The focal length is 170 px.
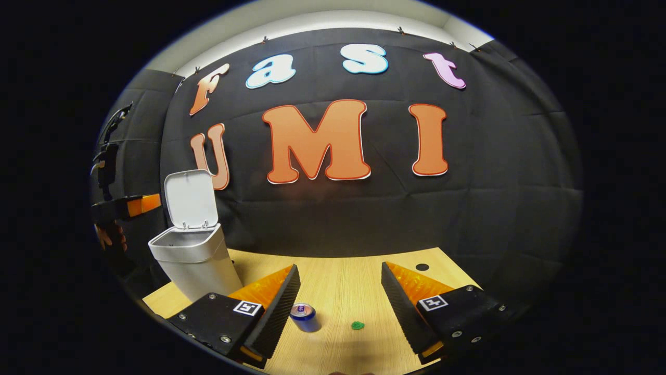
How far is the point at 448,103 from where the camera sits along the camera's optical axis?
17.64 inches

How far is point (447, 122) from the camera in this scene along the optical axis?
469 mm

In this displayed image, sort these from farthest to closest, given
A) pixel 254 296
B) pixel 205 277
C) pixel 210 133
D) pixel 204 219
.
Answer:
1. pixel 210 133
2. pixel 204 219
3. pixel 205 277
4. pixel 254 296

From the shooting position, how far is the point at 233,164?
1.908ft

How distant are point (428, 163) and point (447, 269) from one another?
459mm

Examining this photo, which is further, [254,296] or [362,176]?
[362,176]

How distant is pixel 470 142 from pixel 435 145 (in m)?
0.197

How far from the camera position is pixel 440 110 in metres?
0.461

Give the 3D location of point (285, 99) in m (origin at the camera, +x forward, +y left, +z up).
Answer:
(0.507, 0.173, 0.386)

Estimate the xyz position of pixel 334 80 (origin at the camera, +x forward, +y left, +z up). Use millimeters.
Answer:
(475, -7, 452)

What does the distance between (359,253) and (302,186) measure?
39.3 centimetres

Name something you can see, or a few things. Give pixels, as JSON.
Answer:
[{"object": "bin", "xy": [195, 261]}, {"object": "can", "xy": [304, 317]}, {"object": "small green paper", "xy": [357, 326]}]

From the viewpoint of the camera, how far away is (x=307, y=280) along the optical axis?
0.516 m

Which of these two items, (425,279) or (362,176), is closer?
(425,279)

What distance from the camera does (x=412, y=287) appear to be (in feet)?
0.290

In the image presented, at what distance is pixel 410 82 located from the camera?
44.6 cm

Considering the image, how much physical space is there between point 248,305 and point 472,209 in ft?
2.702

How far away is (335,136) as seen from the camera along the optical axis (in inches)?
20.37
